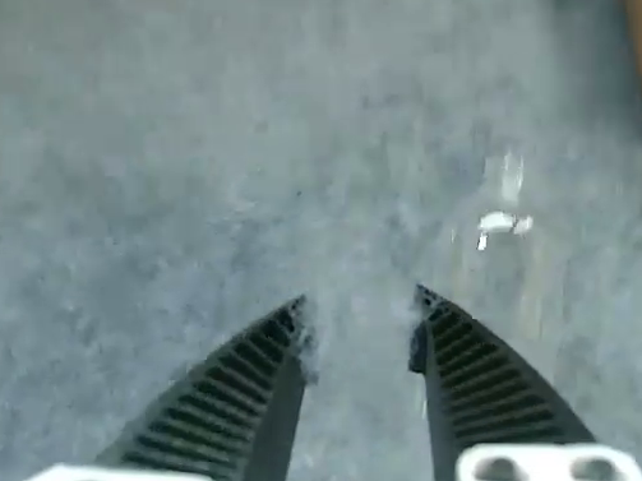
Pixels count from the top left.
1. Quick one: depth of the spot at [17, 391]?
0.254 m
2. Depth check: is the spot at [226, 101] in front of the spot at [508, 81] from the camera's point of view?
no
3. Give me the direct distance from the spot at [17, 391] to the spot at [300, 27].
0.196 m
4. What's the length of the vector from the spot at [226, 101] to the spot at [23, 407]?
0.155 m
5. For this image, determine the depth of the spot at [300, 27].
0.243 m
6. I'm checking: the spot at [23, 407] further than 0.16 m from the camera?
yes
7. Tell me how far it is between the spot at [18, 290] and the spot at [508, 81].
0.225 m
